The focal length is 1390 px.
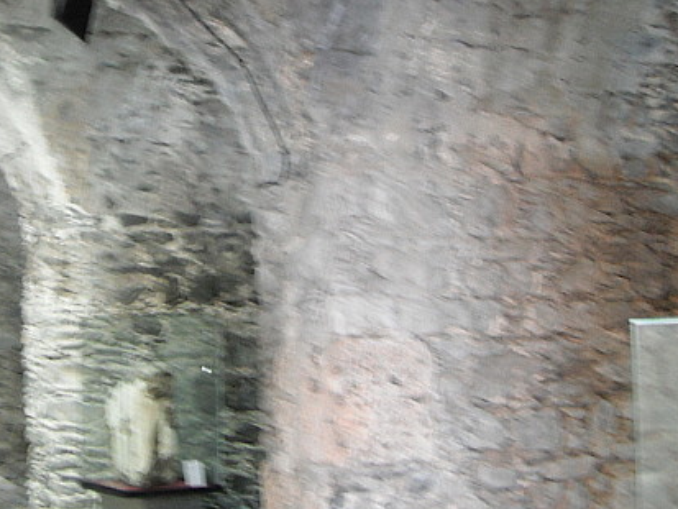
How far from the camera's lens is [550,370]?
204 inches

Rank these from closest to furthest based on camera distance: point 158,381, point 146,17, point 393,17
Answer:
point 393,17 → point 146,17 → point 158,381

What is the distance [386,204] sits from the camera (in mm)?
4951

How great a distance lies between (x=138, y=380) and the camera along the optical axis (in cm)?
702

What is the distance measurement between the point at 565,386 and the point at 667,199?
3.00 feet

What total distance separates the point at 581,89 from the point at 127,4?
1.90 metres

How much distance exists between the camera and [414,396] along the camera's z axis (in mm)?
4926

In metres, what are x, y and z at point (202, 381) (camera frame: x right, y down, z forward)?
(-0.76, 0.71, 7.79)

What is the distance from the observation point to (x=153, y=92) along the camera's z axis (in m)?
7.12

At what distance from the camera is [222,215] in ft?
25.6

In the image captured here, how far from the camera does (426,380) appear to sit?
494 centimetres

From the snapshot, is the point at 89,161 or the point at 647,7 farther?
the point at 89,161

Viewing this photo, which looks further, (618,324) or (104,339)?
(104,339)

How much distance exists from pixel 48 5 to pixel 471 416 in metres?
2.97

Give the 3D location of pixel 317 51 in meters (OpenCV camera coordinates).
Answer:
(-0.07, -0.72, 4.90)

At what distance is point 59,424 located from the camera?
24.6 ft

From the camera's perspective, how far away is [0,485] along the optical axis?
9806 millimetres

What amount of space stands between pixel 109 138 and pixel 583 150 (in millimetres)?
2868

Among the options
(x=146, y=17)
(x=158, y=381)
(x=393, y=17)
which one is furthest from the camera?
(x=158, y=381)

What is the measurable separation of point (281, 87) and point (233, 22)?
1.25ft

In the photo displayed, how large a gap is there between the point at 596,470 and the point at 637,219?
97 centimetres

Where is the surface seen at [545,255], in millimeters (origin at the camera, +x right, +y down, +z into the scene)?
(755, 1, 5191)

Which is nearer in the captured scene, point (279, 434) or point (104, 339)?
point (279, 434)
